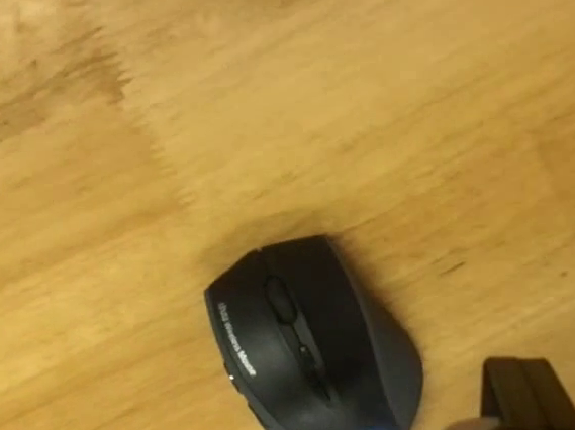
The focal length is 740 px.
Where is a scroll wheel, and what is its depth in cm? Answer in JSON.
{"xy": [275, 289], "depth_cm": 27.7}
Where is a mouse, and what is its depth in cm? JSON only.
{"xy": [315, 344], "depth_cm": 28.0}
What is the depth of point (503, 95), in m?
0.288
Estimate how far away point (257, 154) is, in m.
0.284
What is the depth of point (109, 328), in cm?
29.8
